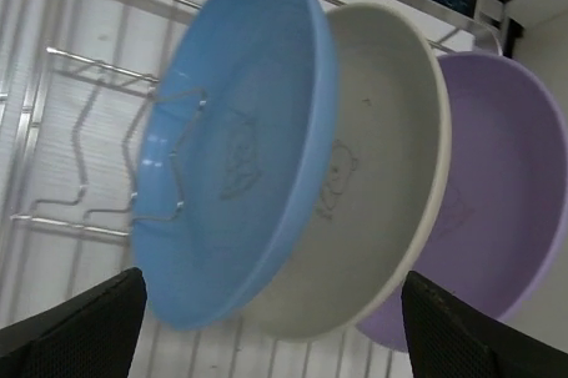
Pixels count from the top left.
Q: Should you shift left or right to be lined up with the lavender plate at (511, 184)? Reply in plain English.
A: Going by the photo, right.
Q: Should you shift left or right to be lined up with the blue plate at (230, 146)? Reply in plain English.
A: Going by the photo, left.
Q: Should you shift left or right to be lined up with the cream-white plate at (386, 196)? Reply in plain English.
A: Going by the photo, right.
Q: After going 8 cm forward, am I still short of the lavender plate at (511, 184)? Return a boolean.
A: true
